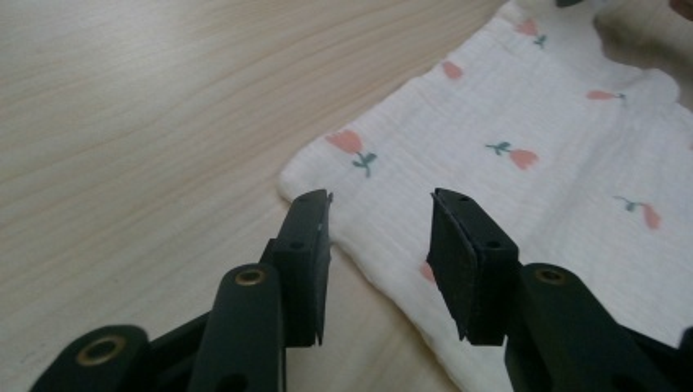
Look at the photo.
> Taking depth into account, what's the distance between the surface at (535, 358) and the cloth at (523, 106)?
0.204 m
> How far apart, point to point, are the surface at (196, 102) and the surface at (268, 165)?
0.050 m
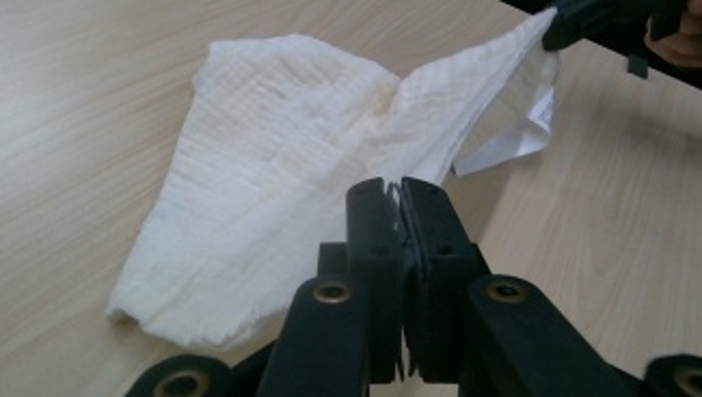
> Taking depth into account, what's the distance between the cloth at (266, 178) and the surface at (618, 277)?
0.209 m
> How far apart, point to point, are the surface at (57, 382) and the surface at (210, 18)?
0.294 m
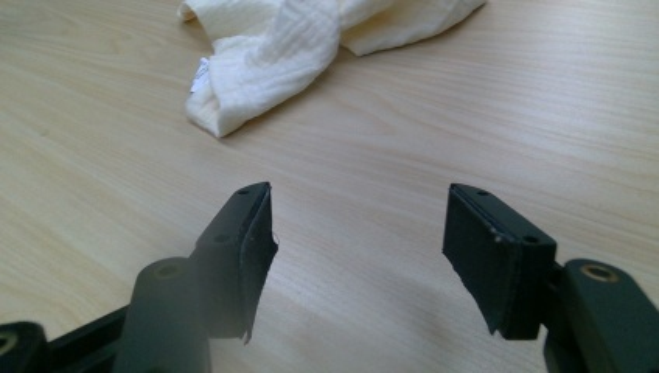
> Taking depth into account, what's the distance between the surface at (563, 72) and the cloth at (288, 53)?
0.169 m
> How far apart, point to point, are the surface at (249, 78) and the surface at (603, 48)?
0.225 m
